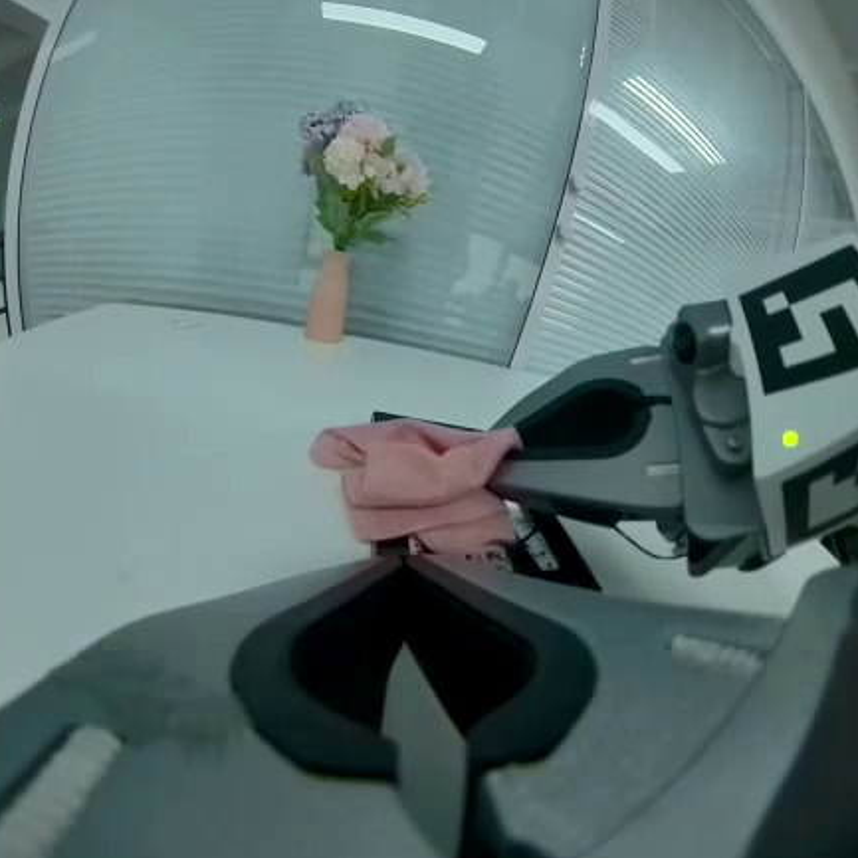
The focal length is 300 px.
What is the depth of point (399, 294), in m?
0.50
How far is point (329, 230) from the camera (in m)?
0.35
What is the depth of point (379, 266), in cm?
47.6
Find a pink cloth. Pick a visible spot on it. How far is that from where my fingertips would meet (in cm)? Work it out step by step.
Where the fingertips would meet: pixel (411, 537), depth ≈ 11.0 cm
Pink cloth: pixel (411, 476), depth ≈ 14.4 cm
Ahead = object depth - fingertip depth = 14.4 - 11.0 = 3.4 cm
Right of the fingertips ≈ 0.2 cm
Down from the fingertips ≈ -1.6 cm
Total distance = √(ahead² + right² + down²) = √(3.4² + 0.2² + (-1.6)²) = 3.8 cm
